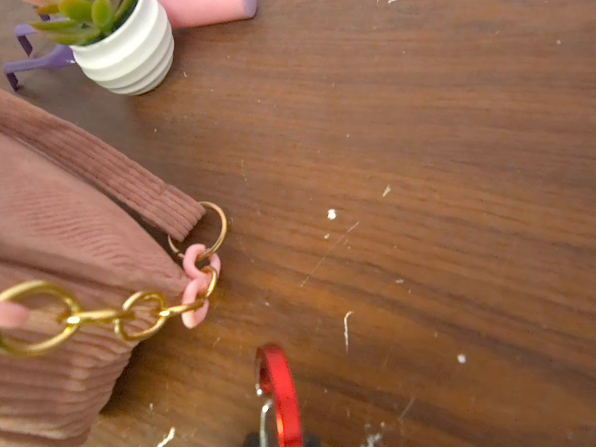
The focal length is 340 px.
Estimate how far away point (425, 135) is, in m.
0.171
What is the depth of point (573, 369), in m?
0.119
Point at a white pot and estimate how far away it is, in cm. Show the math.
Position in the image: (127, 61)
Opposite edges: (96, 82), (167, 17)
Size in pixels = √((167 − 96)² + (82 − 17)²) = 96 px
Real size ≈ 6.0 cm
Distance = focal length × real size / size in pixels = 340 × 6.0 / 96 = 21.2 cm
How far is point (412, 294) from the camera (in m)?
0.144
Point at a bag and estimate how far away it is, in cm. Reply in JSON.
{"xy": [24, 218], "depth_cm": 12.1}
